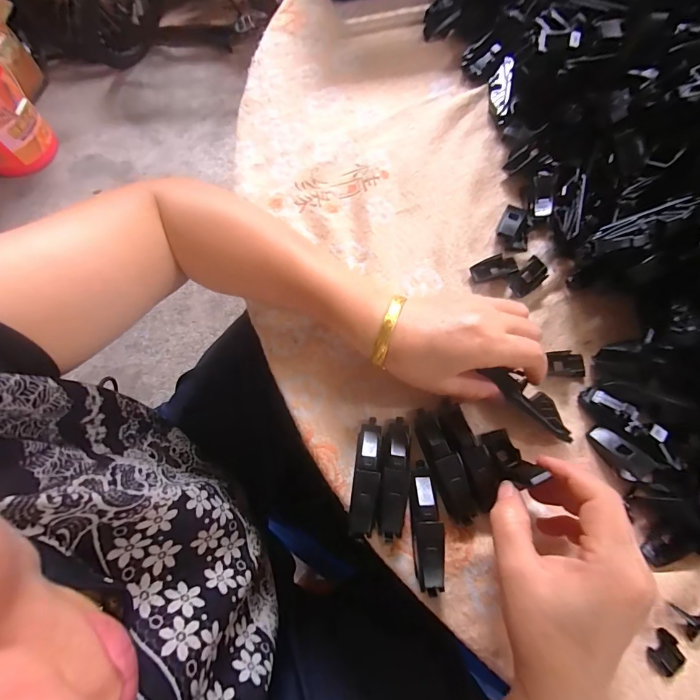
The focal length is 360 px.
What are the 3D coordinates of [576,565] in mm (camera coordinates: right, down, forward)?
(117, 111, 185)

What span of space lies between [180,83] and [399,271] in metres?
1.681

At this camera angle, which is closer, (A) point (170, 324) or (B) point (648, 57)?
(B) point (648, 57)

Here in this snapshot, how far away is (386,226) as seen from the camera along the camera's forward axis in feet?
1.075

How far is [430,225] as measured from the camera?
13.00 inches

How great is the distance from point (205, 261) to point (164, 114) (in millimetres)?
1526

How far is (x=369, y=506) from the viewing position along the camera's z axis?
9.59 inches

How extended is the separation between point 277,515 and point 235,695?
23.2 centimetres

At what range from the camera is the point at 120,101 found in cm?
137.7

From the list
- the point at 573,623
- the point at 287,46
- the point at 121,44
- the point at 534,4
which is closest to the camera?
the point at 573,623

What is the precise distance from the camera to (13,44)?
1.228m

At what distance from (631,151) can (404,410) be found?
27.3 cm

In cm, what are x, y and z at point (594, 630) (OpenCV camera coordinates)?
(11.6, 13.3, 17.0)

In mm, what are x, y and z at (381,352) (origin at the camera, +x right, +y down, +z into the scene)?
(21, 1, 245)

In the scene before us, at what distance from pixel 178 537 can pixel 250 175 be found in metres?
0.324

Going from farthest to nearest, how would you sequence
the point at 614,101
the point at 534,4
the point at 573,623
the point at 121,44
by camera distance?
the point at 121,44, the point at 534,4, the point at 614,101, the point at 573,623

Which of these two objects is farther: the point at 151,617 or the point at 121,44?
the point at 121,44

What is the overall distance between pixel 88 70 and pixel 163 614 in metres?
1.900

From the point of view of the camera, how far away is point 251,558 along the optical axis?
1.036 ft

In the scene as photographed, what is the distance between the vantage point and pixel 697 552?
9.14 inches

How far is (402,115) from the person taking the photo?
0.372 meters

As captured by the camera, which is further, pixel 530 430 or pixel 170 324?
pixel 170 324

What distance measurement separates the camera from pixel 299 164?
355 millimetres
